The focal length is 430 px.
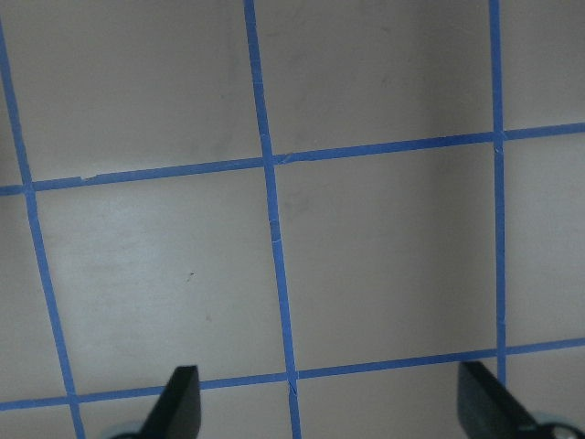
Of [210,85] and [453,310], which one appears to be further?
[453,310]

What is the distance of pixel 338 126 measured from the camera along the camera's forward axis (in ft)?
1.406

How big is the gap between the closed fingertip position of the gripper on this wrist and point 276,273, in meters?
0.295

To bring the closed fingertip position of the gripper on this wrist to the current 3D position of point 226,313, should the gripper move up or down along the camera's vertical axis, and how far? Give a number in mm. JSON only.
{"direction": "down", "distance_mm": 44}

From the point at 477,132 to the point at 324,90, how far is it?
0.162 metres

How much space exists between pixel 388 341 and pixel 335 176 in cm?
19.2

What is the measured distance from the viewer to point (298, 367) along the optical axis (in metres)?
0.473

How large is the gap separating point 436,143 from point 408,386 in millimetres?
271

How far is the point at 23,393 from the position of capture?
46.9 centimetres

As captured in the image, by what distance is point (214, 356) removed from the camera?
468mm

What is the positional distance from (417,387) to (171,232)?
32.2 cm

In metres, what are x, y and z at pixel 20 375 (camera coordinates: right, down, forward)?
(-0.301, 0.172, 0.465)

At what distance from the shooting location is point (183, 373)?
0.138m

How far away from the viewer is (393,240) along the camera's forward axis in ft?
1.479

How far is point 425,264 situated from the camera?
45.6 centimetres

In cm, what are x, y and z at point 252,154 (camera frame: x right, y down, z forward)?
(-4.2, -6.6, 43.1)

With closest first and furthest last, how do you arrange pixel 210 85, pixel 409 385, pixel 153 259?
1. pixel 210 85
2. pixel 153 259
3. pixel 409 385

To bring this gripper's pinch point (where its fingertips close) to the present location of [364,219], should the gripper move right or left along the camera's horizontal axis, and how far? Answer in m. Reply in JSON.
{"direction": "right", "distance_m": 0.061}

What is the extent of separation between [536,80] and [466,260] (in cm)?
19.5

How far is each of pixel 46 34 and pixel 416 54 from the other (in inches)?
14.12

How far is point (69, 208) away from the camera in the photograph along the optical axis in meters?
0.435

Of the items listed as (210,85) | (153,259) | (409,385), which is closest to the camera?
(210,85)

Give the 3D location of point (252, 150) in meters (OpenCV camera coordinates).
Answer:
(-0.042, -0.070, 0.430)

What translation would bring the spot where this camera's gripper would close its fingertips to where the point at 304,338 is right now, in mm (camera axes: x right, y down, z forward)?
(0, 73, 307)

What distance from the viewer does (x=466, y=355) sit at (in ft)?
1.562

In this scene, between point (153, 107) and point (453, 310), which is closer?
point (153, 107)

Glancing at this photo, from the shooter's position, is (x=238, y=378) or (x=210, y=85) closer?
(x=210, y=85)
